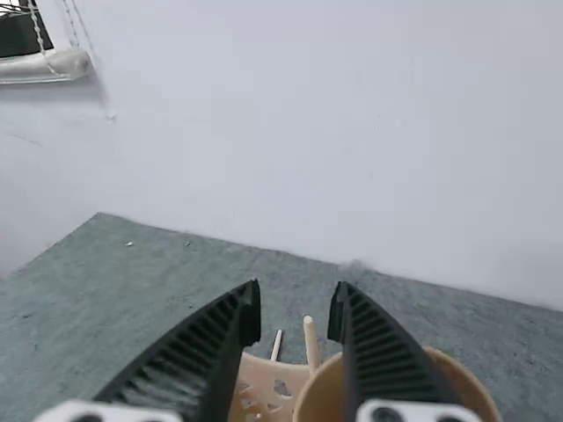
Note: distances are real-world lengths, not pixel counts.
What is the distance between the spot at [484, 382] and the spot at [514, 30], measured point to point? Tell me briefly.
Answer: About 281 mm.
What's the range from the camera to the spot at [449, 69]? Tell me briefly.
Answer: Maybe 327 mm.
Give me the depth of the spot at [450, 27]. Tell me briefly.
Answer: It's about 309 mm away.
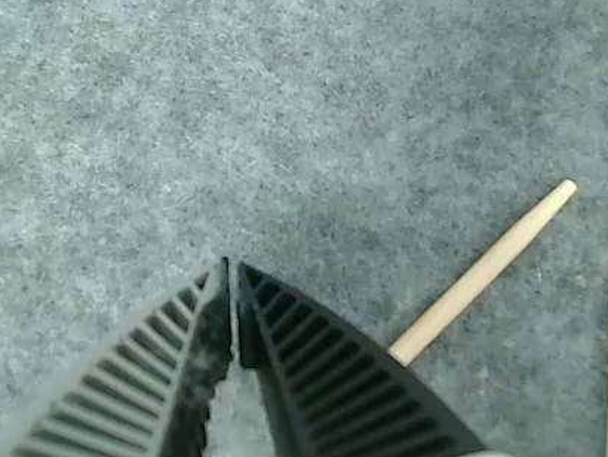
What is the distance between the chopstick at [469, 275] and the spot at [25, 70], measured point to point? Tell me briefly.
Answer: About 116 mm.
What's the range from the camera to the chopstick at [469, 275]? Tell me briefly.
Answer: Maybe 163 mm.
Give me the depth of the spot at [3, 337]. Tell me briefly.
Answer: It's about 152 mm away.
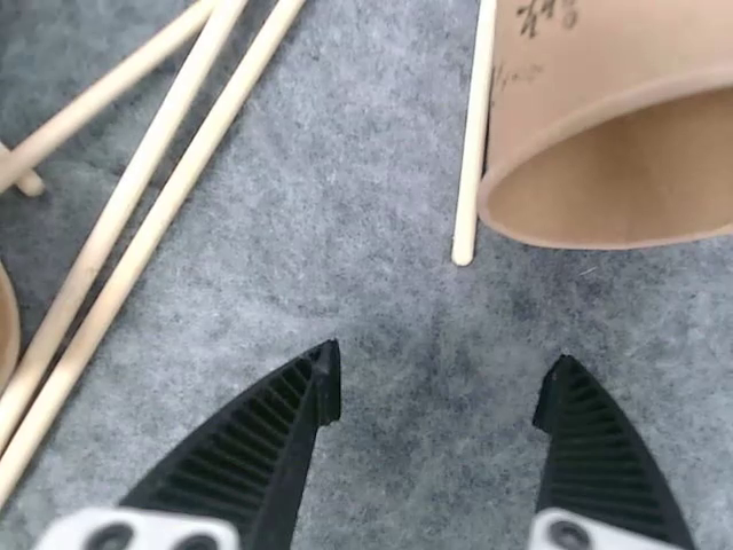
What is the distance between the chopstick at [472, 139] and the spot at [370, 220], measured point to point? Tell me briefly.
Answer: About 36 mm.
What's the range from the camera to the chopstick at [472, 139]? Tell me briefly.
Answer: Maybe 143 mm.
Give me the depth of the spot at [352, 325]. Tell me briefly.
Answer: It's about 138 mm away.
